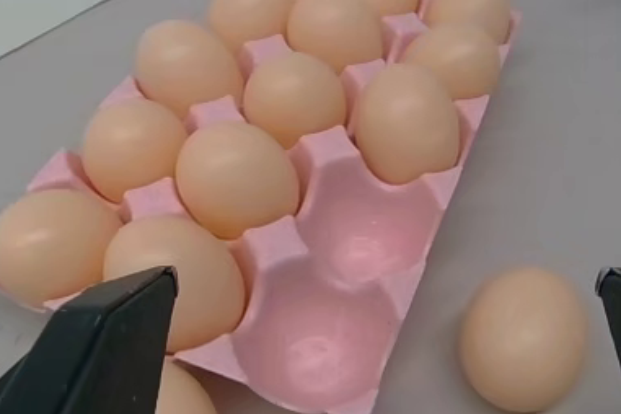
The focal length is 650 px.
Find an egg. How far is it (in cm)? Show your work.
Position in the image: (525, 326)
Endpoints: (523, 268), (523, 411)
Size in the image = 411 − 268 = 143 px
True size ≈ 4.3 cm
Depth = focal length × true size / size in the image = 650 × 4.3 / 143 = 19.5 cm
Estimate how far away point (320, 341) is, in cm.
20.3
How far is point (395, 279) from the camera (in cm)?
19.3
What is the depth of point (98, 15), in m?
0.334
